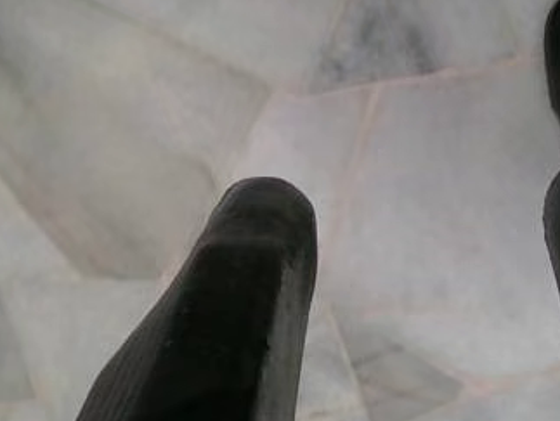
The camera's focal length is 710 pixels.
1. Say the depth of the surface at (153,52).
68.9cm
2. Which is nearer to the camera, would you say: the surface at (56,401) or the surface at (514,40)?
the surface at (514,40)
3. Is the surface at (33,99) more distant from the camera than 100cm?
no
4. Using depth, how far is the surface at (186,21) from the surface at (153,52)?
4.5cm
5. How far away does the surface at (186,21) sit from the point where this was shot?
67.2cm
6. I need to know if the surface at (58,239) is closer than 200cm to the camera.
yes
